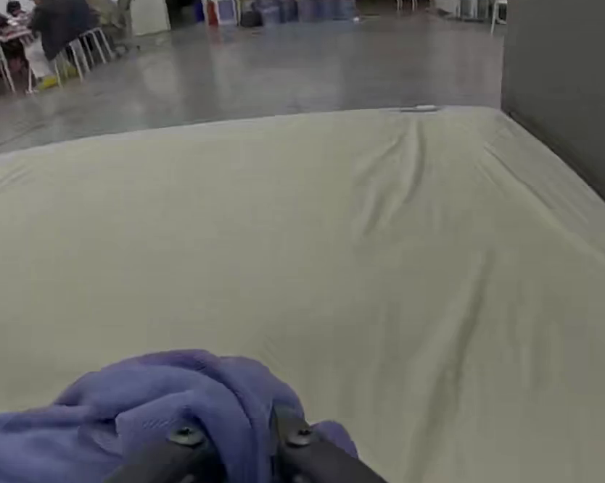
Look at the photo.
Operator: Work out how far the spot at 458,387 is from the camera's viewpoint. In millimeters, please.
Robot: 422mm.
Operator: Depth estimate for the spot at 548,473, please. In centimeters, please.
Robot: 32.8cm.
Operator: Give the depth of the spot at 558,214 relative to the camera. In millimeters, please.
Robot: 654mm.
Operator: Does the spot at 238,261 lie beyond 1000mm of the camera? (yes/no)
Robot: No.
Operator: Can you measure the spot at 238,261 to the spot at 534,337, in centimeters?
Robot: 42.3cm.
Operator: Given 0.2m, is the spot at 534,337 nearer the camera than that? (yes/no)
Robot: No.
